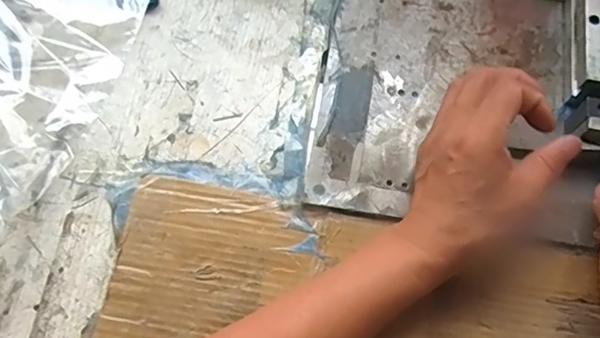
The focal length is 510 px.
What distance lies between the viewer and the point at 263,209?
397mm

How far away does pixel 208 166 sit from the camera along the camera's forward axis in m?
0.42

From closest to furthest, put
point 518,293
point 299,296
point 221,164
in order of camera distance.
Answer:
1. point 299,296
2. point 518,293
3. point 221,164

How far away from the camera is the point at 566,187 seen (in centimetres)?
38.8

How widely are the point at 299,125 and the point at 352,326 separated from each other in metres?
0.18

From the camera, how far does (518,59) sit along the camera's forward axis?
0.43m

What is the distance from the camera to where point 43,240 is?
40.1 cm

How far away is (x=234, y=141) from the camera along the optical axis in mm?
428

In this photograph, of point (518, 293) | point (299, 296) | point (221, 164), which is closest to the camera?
point (299, 296)

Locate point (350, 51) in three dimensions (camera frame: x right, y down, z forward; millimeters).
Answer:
(44, -102, 442)

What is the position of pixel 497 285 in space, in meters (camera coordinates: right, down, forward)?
(0.144, 0.086, 0.362)

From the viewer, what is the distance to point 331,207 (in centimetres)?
39.2

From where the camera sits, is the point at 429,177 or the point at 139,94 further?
the point at 139,94

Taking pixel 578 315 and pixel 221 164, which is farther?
pixel 221 164

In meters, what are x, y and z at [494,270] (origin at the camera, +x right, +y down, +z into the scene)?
(0.143, 0.075, 0.365)

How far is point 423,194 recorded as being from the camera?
34.1cm

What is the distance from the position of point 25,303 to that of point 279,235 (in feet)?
0.65

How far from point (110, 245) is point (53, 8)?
0.776ft

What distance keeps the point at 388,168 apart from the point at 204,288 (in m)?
0.17

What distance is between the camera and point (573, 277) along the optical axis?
366 millimetres

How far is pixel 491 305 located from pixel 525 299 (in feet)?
0.09

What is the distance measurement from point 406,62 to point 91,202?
0.29 metres

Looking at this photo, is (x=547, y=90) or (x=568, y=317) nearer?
(x=568, y=317)
